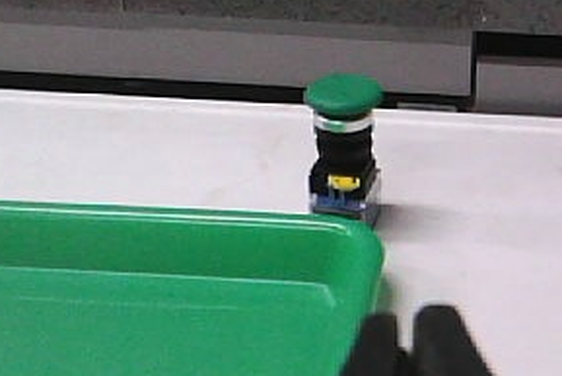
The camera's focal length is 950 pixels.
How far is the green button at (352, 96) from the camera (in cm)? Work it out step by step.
True size ≈ 3.6 cm
Edge pixels: (306, 96), (382, 96)
Size in pixels = 382 − 306 = 76 px
Distance from the camera = focal length × true size ÷ size in pixels = 950 × 3.6 ÷ 76 = 45.0 cm
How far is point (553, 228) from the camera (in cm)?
48.5
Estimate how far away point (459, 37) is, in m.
0.589
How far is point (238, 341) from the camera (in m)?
0.407
